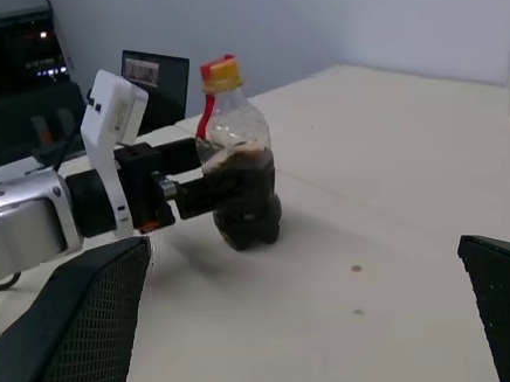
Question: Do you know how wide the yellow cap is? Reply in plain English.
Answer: The width across the yellow cap works out to 2.7 cm.

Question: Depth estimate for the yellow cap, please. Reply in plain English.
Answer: In camera coordinates, the yellow cap has a depth of 34.6 cm.

